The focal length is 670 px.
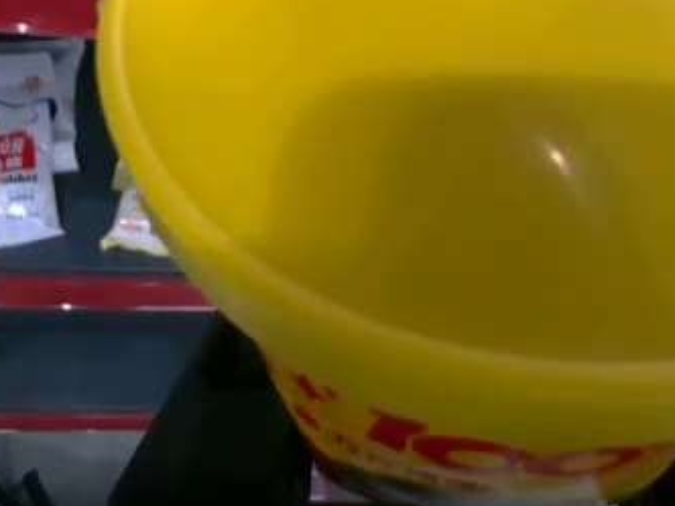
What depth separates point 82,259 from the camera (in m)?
0.710

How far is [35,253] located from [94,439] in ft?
1.685

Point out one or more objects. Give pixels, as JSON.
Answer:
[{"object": "red chip can", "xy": [539, 196]}]

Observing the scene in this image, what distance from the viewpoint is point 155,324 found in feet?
3.580

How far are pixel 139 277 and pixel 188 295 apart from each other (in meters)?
0.052

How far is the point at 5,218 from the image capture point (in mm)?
702

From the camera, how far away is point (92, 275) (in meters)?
0.706

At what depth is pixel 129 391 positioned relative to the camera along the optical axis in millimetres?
1054

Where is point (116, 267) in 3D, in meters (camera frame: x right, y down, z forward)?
(-0.226, 0.015, 0.708)

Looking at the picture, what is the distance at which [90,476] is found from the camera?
3.613 ft

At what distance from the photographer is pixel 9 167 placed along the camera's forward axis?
2.316 feet

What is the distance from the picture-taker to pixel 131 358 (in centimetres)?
107.1

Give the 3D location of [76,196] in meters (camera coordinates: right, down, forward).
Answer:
(-0.279, -0.061, 0.737)

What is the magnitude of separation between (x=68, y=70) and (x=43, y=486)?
2.199 ft
